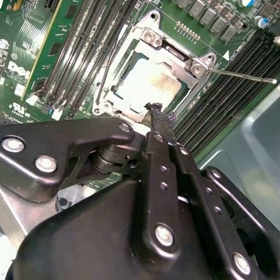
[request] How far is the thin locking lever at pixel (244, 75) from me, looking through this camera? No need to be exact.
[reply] 7 in
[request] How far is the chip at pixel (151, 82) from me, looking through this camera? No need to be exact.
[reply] 8 in
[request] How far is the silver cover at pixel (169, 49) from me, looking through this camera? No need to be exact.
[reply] 7 in
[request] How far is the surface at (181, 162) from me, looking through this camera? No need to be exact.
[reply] 5 in
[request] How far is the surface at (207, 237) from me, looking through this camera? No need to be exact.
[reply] 3 in
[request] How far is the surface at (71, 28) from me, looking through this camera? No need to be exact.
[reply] 7 in
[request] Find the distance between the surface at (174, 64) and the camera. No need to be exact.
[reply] 7 in
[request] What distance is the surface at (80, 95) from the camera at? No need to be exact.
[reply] 8 in
